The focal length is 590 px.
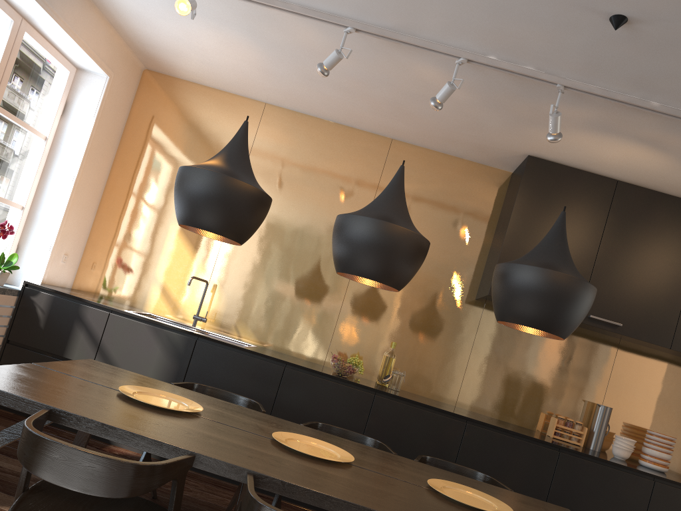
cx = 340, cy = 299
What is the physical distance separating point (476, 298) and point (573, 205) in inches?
38.3

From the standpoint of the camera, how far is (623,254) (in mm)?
4130

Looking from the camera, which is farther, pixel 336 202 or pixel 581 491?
pixel 336 202

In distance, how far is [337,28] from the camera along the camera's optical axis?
3.28m

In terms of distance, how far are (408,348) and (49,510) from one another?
3.16 metres

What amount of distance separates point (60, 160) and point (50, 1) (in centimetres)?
116

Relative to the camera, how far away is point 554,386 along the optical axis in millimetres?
4553

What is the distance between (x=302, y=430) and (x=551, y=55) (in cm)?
220

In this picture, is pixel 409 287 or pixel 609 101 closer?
pixel 609 101

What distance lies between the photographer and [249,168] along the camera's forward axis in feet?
8.14

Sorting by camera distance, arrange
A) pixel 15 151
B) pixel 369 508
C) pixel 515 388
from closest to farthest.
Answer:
pixel 369 508 → pixel 515 388 → pixel 15 151

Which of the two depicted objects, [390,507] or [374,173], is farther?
[374,173]

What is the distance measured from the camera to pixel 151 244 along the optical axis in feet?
15.6

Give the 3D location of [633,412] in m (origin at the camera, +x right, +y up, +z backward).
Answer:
(2.25, -0.87, -4.52)

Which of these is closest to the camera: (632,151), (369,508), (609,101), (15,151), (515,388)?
(369,508)

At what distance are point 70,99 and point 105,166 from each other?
558 mm

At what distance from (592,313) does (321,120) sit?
100 inches

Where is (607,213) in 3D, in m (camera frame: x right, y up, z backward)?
(1.89, 0.61, -4.15)

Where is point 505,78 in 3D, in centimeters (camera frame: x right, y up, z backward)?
(91, 123, -326)

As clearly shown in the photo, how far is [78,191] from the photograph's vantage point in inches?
174

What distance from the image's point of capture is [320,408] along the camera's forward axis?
154 inches

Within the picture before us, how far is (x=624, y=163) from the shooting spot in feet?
12.7

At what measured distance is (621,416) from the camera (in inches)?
178
